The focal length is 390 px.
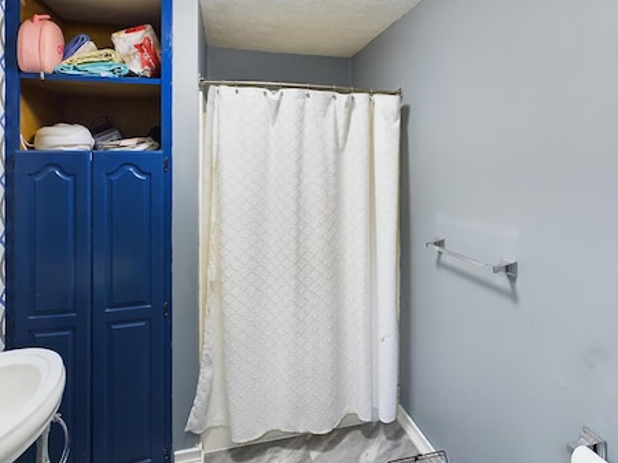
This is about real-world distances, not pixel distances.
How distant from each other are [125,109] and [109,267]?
99 cm

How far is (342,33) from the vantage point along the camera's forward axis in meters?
2.45

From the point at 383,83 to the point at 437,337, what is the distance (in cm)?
151

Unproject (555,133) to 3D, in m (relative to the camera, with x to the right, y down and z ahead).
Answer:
(0.79, -0.31, 1.27)

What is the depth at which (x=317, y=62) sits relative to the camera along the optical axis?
290cm

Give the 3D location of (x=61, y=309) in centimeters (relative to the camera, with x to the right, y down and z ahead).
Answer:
(-114, 36, 180)

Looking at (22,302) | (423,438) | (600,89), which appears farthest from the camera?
(423,438)

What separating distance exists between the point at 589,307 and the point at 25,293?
219 centimetres

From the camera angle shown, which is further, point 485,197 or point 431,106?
point 431,106

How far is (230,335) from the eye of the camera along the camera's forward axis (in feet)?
6.49

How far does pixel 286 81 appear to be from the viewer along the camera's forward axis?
2.87 m

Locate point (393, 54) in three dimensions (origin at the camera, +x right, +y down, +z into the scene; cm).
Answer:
(48, -101, 229)

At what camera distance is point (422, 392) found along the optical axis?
2.12 meters

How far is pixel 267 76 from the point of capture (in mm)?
2824

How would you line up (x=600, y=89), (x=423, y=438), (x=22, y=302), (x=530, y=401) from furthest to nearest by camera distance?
(x=423, y=438)
(x=22, y=302)
(x=530, y=401)
(x=600, y=89)

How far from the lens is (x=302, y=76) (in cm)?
288

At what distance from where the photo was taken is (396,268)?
2.15m

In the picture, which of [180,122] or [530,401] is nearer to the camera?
[530,401]

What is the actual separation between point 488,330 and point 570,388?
1.28 feet

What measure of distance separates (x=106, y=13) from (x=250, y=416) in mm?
2253

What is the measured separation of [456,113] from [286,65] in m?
1.51

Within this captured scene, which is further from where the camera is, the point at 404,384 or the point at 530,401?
the point at 404,384

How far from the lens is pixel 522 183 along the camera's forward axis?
1.41m
